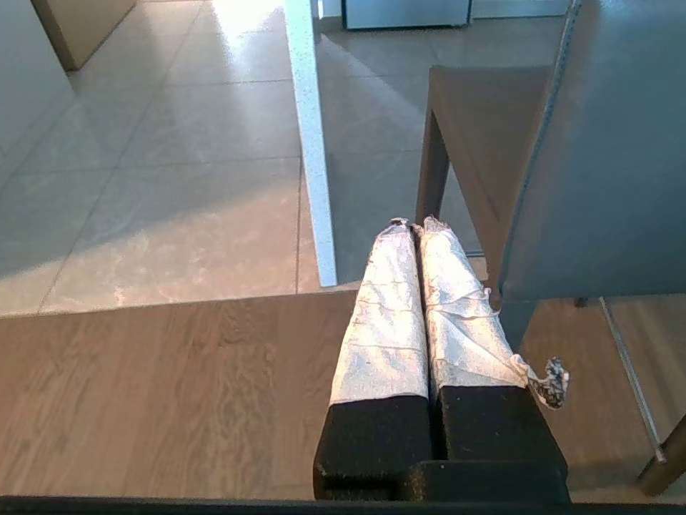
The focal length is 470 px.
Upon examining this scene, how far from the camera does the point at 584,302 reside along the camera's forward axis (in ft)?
3.444

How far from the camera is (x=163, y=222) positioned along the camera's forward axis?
132.5 centimetres

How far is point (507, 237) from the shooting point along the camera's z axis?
362 millimetres

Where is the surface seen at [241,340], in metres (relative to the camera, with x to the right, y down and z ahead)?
(-0.223, 0.183, 1.032)

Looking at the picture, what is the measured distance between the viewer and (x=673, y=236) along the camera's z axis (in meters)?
0.343

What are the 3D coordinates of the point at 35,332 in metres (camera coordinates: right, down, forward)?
(-0.695, 0.170, 1.080)

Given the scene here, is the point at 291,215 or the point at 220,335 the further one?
the point at 291,215

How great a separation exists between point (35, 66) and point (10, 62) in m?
0.118

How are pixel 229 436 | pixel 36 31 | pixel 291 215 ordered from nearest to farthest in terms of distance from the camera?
pixel 229 436, pixel 291 215, pixel 36 31

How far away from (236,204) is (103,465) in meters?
0.751

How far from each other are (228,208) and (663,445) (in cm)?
116.1

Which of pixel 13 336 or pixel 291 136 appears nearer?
pixel 13 336

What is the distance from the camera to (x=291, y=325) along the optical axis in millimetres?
1058

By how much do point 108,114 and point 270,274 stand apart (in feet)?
3.610

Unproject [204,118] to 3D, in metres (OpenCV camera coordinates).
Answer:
(-0.511, -0.514, 1.745)

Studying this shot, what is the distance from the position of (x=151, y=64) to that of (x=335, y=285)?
157.3 centimetres

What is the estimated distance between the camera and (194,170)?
1.505 m

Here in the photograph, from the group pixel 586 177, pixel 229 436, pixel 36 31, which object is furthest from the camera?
pixel 36 31

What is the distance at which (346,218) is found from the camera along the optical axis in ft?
4.211

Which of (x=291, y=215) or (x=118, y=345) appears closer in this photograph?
(x=118, y=345)

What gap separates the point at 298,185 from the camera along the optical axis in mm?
1430

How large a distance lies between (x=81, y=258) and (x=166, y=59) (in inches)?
50.09

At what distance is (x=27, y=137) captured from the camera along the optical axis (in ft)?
5.280
